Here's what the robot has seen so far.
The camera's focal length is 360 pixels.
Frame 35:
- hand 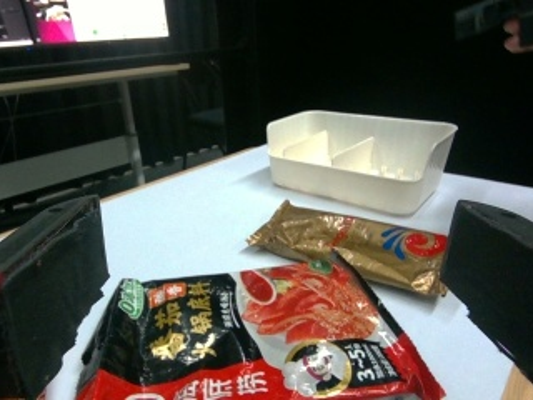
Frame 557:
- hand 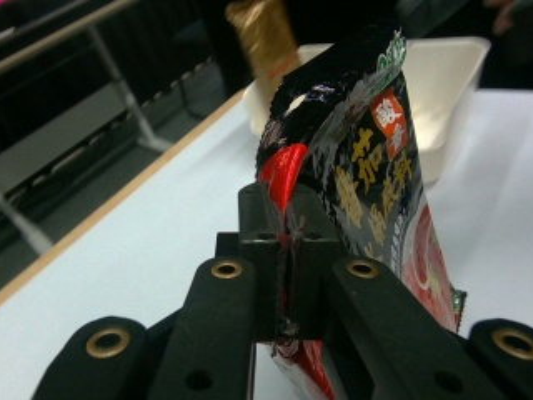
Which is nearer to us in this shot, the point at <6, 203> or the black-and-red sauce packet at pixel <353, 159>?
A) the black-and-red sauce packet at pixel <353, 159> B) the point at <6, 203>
A
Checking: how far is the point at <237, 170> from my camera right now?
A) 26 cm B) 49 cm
B
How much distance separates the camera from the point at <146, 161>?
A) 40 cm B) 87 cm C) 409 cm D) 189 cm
D
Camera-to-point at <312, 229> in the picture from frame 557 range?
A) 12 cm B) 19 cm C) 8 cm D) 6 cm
C
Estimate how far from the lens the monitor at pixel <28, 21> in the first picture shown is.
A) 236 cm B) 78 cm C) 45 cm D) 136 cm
D
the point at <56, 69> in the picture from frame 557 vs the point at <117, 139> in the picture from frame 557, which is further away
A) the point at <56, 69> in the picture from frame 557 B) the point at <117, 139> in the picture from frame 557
B
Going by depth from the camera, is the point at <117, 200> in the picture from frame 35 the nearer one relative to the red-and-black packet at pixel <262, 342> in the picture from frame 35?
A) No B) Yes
A
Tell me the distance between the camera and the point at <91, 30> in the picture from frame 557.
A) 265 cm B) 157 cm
B
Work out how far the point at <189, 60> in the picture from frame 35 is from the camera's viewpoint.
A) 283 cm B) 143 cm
B
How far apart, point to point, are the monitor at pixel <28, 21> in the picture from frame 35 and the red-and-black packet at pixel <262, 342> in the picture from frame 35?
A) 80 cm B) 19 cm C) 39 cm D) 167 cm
D
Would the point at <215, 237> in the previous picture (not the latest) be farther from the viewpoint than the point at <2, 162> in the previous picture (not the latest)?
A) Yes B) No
B
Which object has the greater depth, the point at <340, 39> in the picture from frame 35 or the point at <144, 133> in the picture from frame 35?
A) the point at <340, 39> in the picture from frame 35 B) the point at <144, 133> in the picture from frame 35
B
